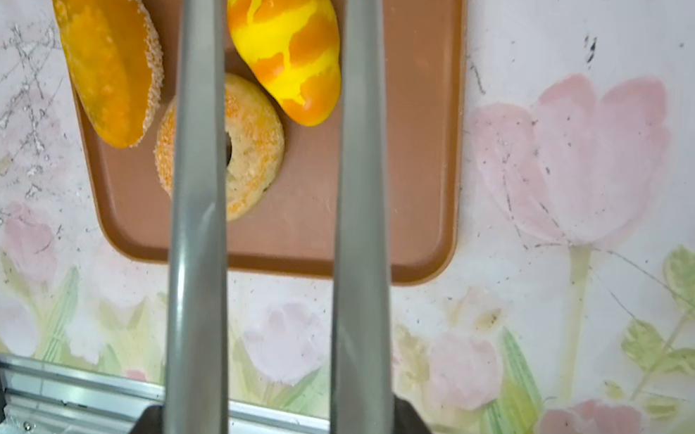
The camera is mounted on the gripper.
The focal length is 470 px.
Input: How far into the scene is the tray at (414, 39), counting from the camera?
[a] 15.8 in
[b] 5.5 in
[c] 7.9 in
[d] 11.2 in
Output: [d]
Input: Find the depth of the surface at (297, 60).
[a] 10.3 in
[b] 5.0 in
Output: [a]
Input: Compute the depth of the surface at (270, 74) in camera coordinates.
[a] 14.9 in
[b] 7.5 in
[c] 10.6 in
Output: [c]
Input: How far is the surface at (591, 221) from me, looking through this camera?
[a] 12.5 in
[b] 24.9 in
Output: [a]
